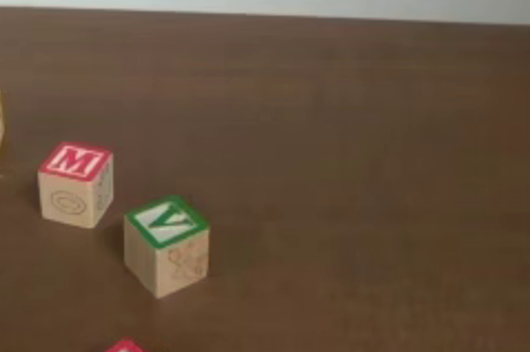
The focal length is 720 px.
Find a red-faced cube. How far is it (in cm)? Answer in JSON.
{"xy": [78, 171], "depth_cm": 37.0}
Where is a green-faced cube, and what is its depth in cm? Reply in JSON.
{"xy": [167, 229], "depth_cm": 33.3}
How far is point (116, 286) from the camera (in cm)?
34.1
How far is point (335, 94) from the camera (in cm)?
50.7
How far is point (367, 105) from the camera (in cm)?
49.6
